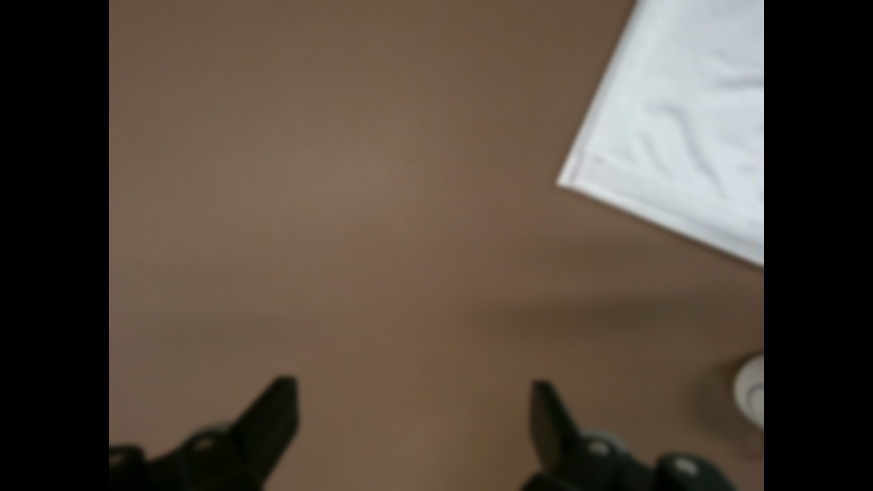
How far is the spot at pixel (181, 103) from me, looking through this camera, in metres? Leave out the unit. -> 0.483
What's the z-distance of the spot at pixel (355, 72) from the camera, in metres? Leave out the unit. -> 0.460
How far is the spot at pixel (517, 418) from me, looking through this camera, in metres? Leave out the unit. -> 0.488
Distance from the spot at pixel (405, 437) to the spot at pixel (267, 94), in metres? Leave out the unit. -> 0.457
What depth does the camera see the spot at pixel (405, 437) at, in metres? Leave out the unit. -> 0.505
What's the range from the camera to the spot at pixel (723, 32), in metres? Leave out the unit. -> 0.417
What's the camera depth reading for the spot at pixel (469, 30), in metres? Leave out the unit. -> 0.443
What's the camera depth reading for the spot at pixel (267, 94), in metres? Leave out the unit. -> 0.472
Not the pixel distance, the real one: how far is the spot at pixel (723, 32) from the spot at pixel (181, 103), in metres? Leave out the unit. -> 0.624
